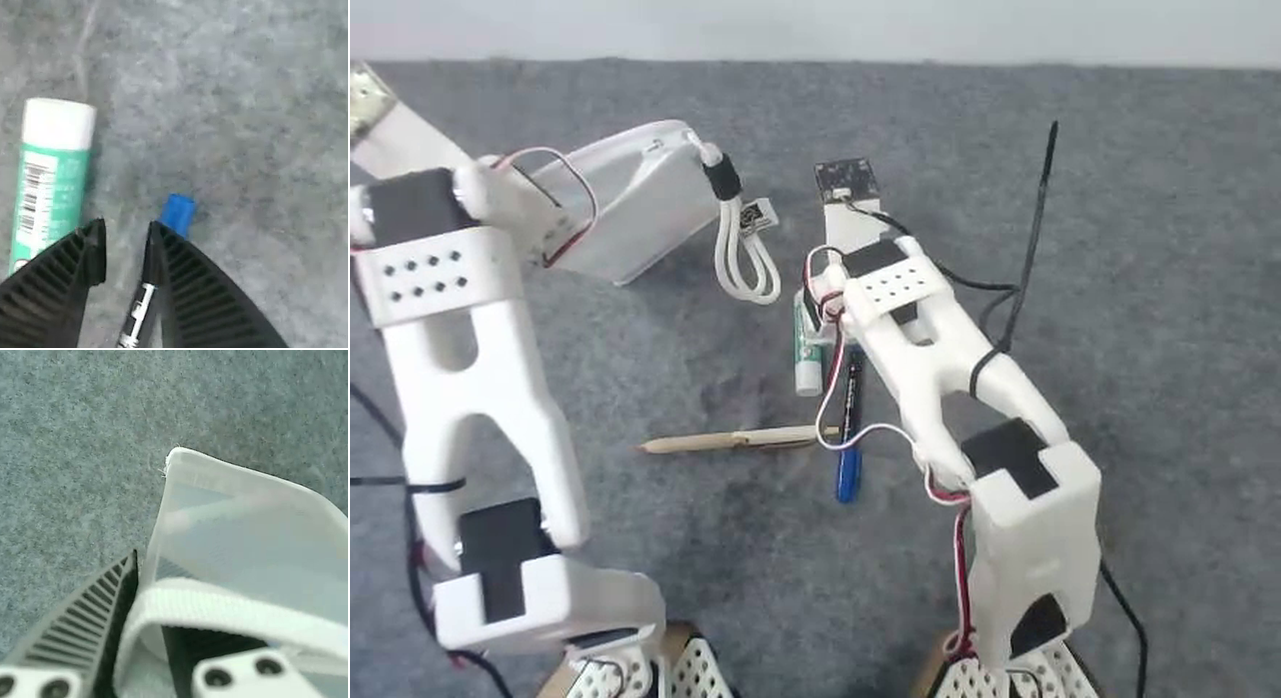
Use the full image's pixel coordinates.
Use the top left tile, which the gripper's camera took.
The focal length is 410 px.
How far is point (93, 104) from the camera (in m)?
0.13
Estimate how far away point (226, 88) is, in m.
0.13
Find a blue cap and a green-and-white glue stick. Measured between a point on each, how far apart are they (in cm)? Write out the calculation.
Blue cap: pixel (177, 212), depth ≈ 13.0 cm
Green-and-white glue stick: pixel (51, 186), depth ≈ 12.3 cm
Offset across the image ≈ 4.0 cm
Depth offset = 13.0 − 12.3 = 0.7 cm
Total distance = √(offset across the image² + depth offset²) = √(4.0² + 0.7²) = 4.1 cm
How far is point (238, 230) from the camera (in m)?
0.14
